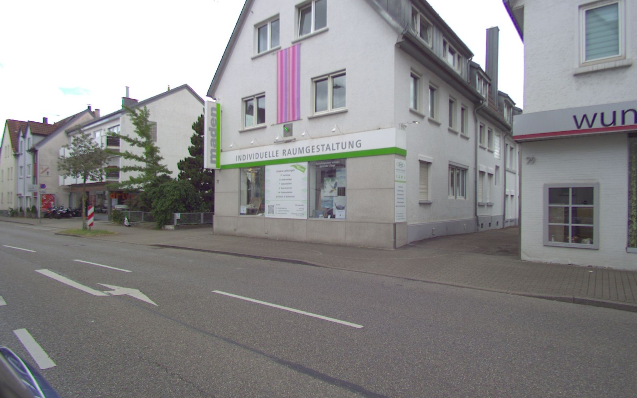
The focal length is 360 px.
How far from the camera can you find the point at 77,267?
8695 millimetres

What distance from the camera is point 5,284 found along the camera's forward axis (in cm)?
670

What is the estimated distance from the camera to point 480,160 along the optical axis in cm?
1916

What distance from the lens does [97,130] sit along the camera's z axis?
34.5 m

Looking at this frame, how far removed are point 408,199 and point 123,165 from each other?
89.1ft

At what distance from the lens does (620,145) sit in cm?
799

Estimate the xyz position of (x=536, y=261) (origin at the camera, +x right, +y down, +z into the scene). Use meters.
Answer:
(5.35, 1.50, 8.82)

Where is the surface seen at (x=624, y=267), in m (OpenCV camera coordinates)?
(6.69, 1.46, 7.89)

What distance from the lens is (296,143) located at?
13937 millimetres

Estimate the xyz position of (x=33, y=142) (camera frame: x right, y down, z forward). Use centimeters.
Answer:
(-3204, -614, 3946)

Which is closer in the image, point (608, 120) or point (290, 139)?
point (608, 120)

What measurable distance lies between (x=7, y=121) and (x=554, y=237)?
60.3 meters

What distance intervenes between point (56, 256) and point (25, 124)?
49.7 m

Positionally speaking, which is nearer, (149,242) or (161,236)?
(149,242)

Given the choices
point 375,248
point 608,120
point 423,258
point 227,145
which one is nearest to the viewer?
point 608,120

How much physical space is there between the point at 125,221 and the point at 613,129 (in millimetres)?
24789

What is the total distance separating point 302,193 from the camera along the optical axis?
13.8 metres

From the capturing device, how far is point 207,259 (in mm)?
10392

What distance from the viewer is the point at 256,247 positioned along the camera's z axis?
12.6 meters

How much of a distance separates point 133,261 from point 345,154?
24.3ft

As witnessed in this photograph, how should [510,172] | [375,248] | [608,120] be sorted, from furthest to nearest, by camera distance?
[510,172]
[375,248]
[608,120]

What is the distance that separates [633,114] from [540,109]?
1876 mm

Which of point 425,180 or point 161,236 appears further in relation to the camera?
point 161,236
